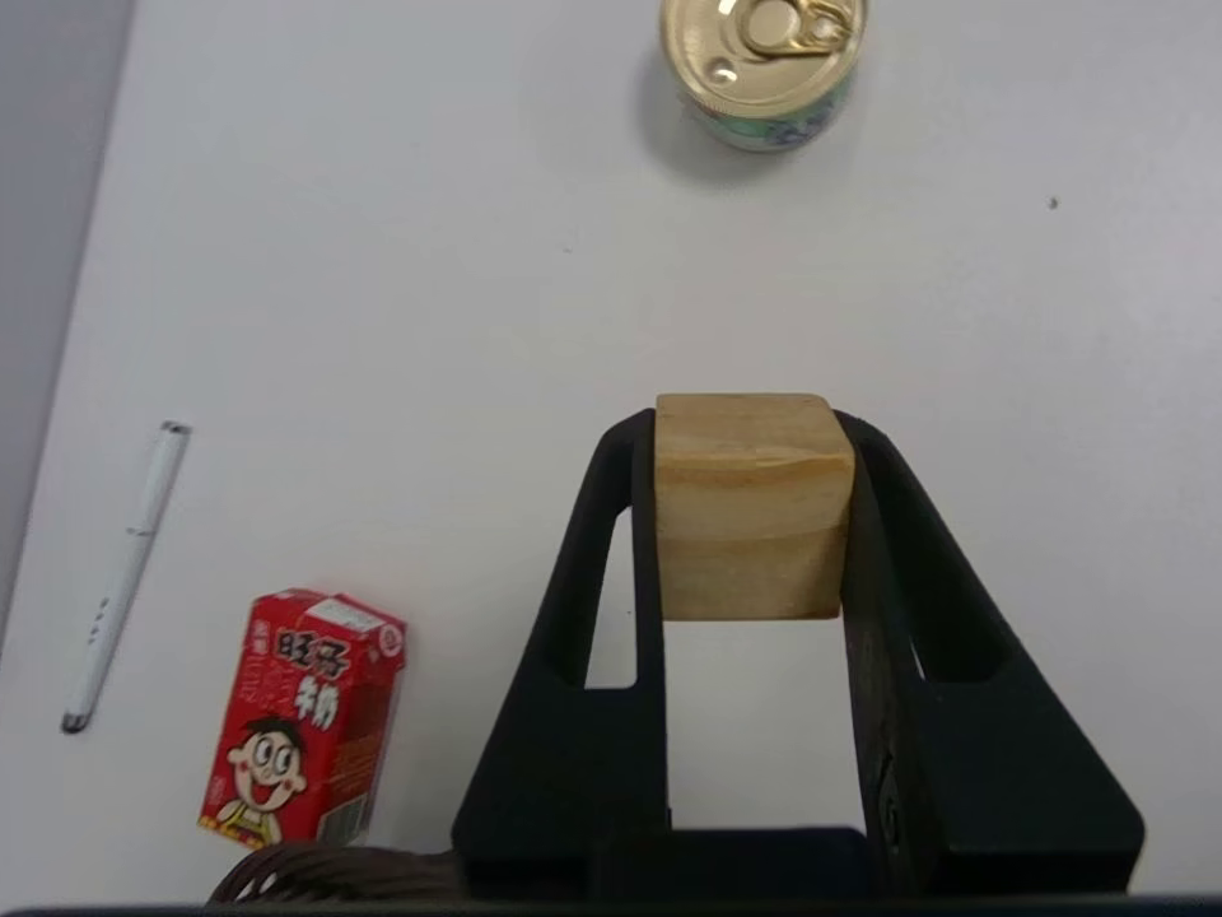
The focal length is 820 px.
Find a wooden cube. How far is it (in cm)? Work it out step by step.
Location: (751, 456)
Endpoints: (754, 395), (754, 619)
Apparent span = 619 − 395 = 224 px
True span ≈ 3.1 cm
Distance = focal length × true span / apparent span = 820 × 3.1 / 224 = 11.3 cm
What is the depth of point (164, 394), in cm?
34.1
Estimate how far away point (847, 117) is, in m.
0.285
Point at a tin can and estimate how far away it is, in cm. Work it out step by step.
Location: (761, 52)
Endpoints: (676, 75), (850, 75)
Apparent span = 850 − 676 = 174 px
True span ≈ 5.4 cm
Distance = focal length × true span / apparent span = 820 × 5.4 / 174 = 25.4 cm
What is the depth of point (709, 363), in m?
0.293
